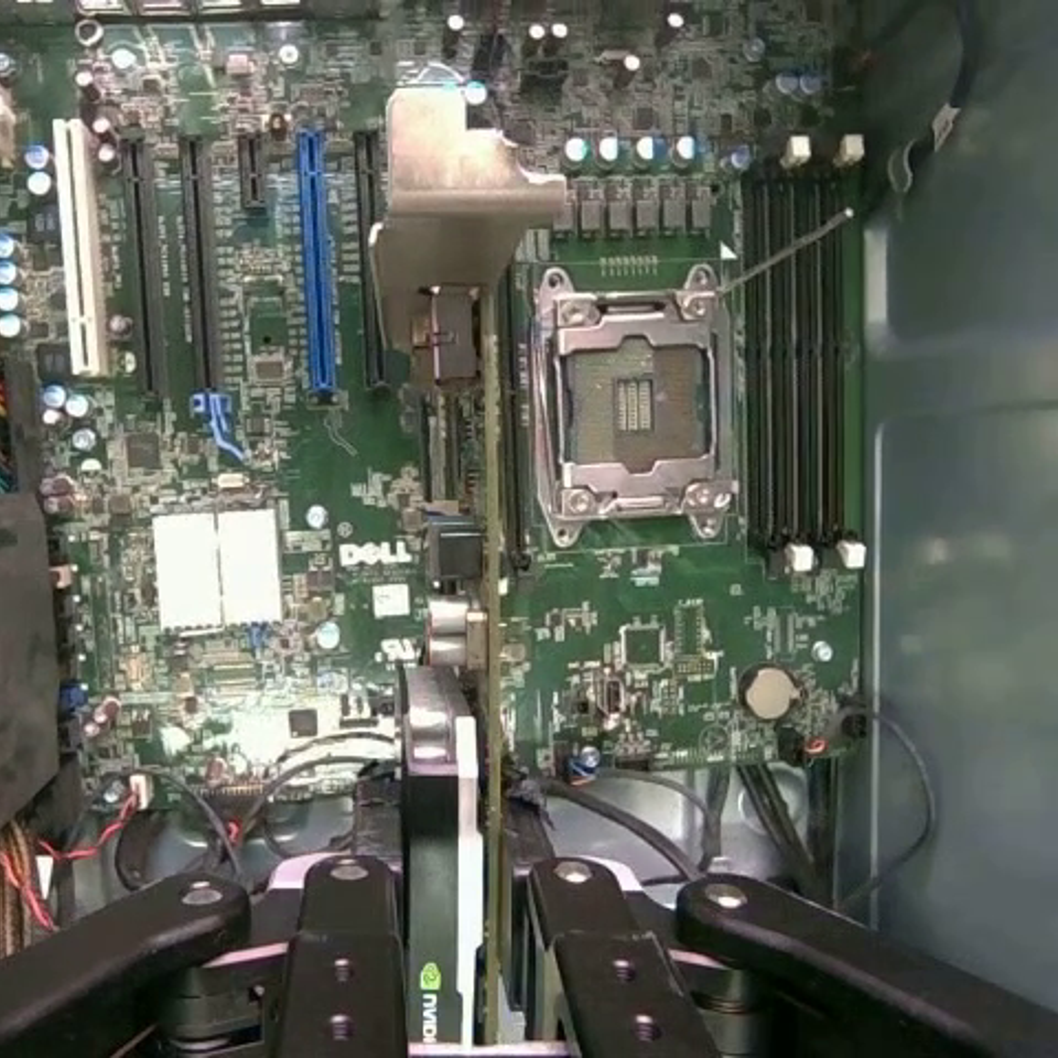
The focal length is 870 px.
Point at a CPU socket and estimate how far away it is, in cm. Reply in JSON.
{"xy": [633, 391], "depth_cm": 32.4}
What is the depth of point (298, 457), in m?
0.321
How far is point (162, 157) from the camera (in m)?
0.307
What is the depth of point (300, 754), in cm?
33.1
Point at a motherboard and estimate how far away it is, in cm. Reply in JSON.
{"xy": [256, 472], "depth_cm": 32.0}
